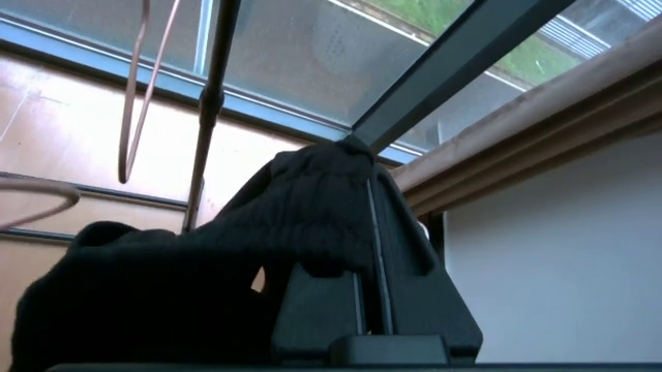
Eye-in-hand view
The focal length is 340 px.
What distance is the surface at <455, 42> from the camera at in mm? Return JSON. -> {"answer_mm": 985}
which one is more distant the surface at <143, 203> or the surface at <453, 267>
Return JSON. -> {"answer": "surface at <453, 267>"}
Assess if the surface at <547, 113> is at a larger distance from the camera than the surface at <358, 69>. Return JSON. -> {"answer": false}
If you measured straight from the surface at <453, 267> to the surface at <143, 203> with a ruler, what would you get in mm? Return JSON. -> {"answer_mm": 1331}
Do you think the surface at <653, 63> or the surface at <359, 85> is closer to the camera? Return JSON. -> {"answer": "surface at <653, 63>"}
